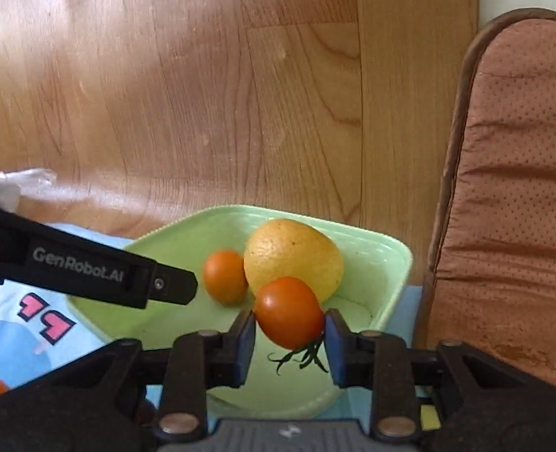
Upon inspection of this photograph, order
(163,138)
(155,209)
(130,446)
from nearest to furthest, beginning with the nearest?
(130,446), (163,138), (155,209)

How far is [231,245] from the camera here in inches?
11.47

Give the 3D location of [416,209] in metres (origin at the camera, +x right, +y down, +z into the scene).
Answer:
(0.114, -0.014, 0.289)

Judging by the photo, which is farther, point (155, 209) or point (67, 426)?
point (155, 209)

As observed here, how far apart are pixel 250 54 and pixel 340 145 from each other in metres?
0.105

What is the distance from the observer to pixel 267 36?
258 millimetres

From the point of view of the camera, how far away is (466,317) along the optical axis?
21.4cm

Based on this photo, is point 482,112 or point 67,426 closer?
point 67,426

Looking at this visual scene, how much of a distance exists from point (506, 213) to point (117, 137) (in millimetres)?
382

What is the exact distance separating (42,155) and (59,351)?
35.0 centimetres

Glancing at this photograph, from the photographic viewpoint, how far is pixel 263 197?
33.8cm

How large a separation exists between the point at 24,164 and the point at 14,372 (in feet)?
1.319

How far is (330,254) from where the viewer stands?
0.742 ft

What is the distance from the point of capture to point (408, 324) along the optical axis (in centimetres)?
22.8

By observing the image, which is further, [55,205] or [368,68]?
[55,205]

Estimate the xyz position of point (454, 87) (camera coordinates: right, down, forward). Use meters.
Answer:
(0.128, -0.101, 0.233)

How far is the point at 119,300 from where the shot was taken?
4.86 inches

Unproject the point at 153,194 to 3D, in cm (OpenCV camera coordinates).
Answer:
(-13.5, -3.5, 38.3)

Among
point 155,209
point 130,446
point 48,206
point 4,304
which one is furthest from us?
point 48,206

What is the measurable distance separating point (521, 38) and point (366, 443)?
0.868ft

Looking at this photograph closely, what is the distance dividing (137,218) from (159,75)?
0.155 metres

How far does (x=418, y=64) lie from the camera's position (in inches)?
9.21

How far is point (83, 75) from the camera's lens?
1.123 ft
